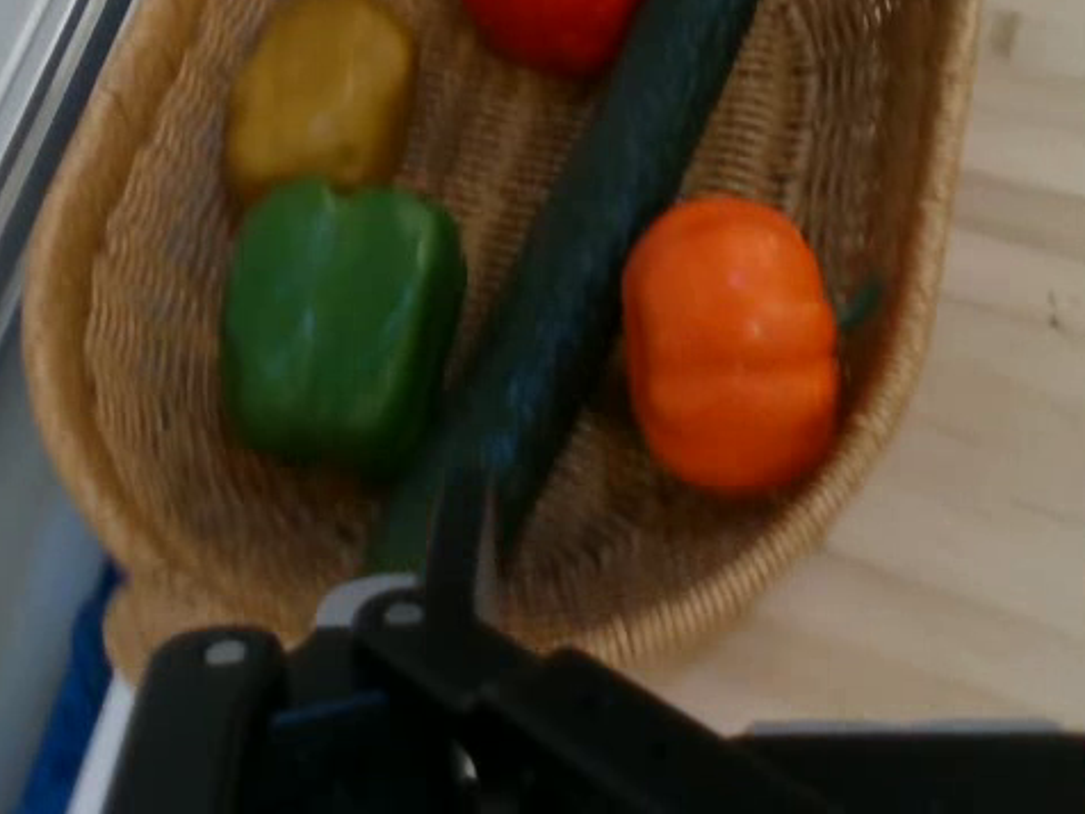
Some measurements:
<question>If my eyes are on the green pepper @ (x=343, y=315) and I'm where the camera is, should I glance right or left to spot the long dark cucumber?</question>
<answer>right</answer>
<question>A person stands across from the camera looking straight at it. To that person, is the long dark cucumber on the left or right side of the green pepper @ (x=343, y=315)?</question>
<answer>left</answer>
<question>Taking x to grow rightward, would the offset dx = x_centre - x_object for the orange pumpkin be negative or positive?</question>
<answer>negative</answer>
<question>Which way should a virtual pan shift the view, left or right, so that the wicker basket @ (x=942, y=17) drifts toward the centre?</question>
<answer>right</answer>
